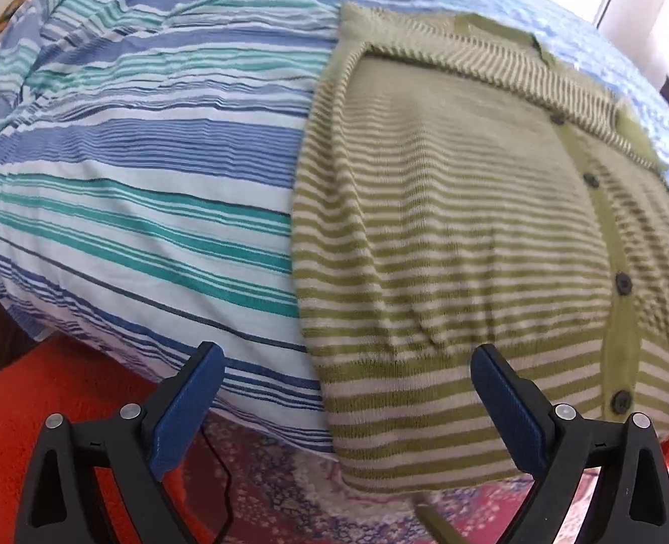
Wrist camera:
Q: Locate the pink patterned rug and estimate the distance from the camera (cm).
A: (274, 499), 46.0 cm
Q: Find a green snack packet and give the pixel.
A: no green snack packet in view
